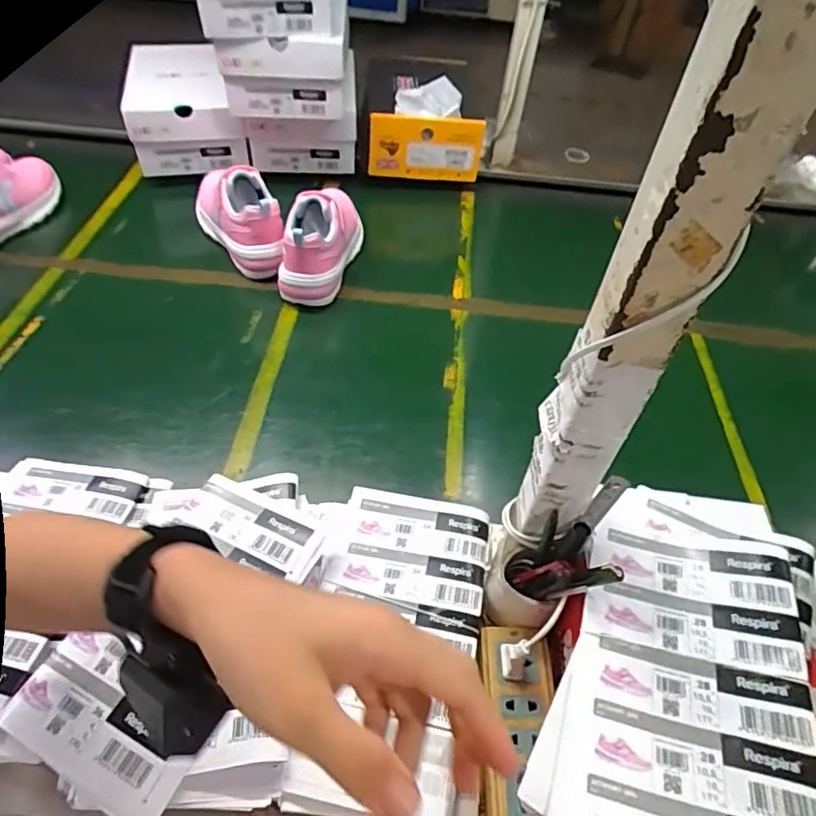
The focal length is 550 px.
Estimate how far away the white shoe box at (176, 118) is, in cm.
104.0
